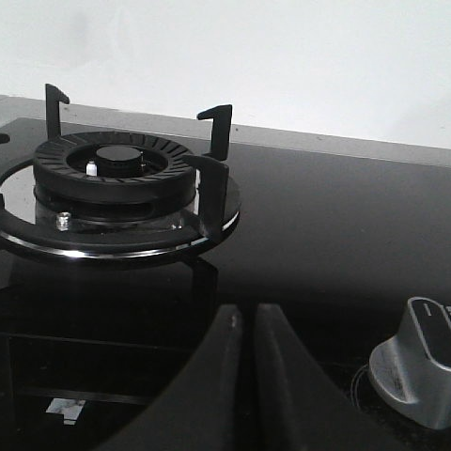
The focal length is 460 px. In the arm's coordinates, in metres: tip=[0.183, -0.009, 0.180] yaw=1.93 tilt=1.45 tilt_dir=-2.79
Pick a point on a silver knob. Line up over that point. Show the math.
Silver knob: pixel (424, 365)
Where the gripper would land: below the image
Offset right in the image ≈ 0.073 m
Offset up in the image ≈ 0.043 m
Image right, in the arm's axes = (cos(yaw), sin(yaw)) = (cos(1.93), sin(1.93)) = (-0.352, 0.936)
Image up, in the arm's axes = (-sin(yaw), cos(yaw)) = (-0.936, -0.352)
Move = offset right * image right + offset up * image up = 0.073 * (-0.352, 0.936) + 0.043 * (-0.936, -0.352) = (-0.066, 0.053) m
Goal = tip + move = (0.183, -0.009) + (-0.066, 0.053) = (0.117, 0.044) m
Distance to move = sqrt((-0.066)^2 + 0.053^2) = 0.085 m
Lined up to begin with (within 0.02 m)? 0.085 >= 0.02, so no
